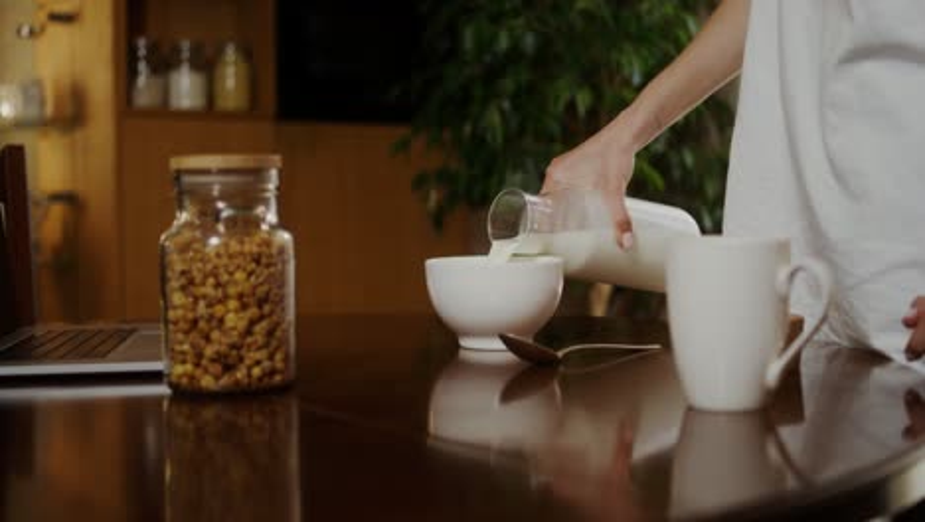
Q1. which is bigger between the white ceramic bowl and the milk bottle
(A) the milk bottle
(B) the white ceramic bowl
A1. (A) the milk bottle

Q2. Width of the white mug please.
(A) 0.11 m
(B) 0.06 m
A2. (A) 0.11 m

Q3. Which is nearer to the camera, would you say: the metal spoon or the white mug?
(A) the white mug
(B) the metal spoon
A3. (A) the white mug

